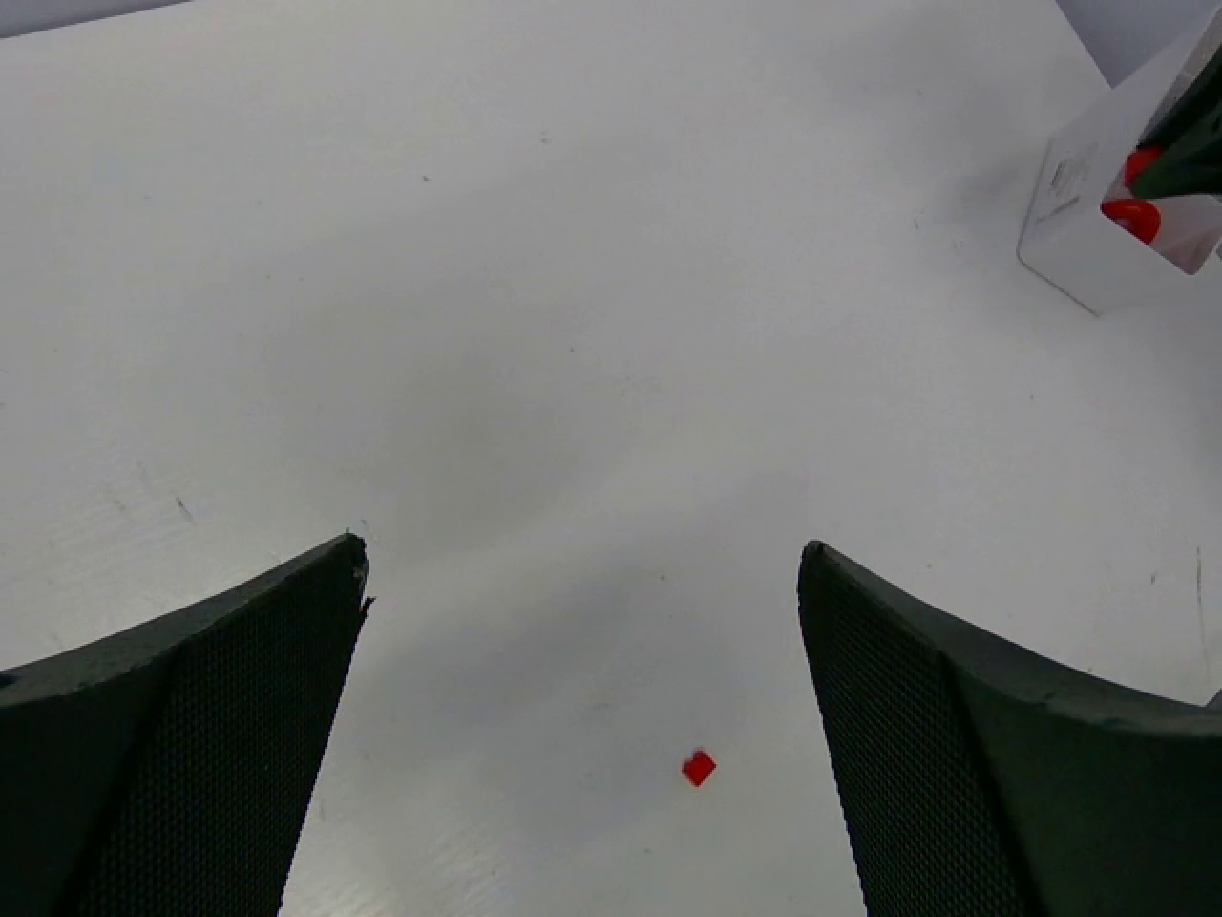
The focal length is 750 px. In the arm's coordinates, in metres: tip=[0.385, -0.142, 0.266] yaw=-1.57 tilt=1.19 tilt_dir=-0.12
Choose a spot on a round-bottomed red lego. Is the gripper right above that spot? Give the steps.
Round-bottomed red lego: pixel (697, 765)
Where the gripper would land: (458, 631)
Gap right in the image ≈ 0.131 m
Gap up in the image ≈ -0.067 m
Image right, in the arm's axes = (cos(yaw), sin(yaw)) = (cos(-1.57), sin(-1.57)) = (0.001, -1.000)
Image up, in the arm's axes = (-sin(yaw), cos(yaw)) = (1.000, 0.001)
Move = gap right × image right + gap up × image up = 0.131 × (0.001, -1.000) + (-0.067) × (1.000, 0.001) = (-0.067, -0.131) m
Target = tip + move = (0.385, -0.142) + (-0.067, -0.131) = (0.318, -0.273) m
Distance to move = √((-0.067)² + (-0.131)²) = 0.147 m
Lined up (within 0.02 m)? 0.147 ≥ 0.02, so no
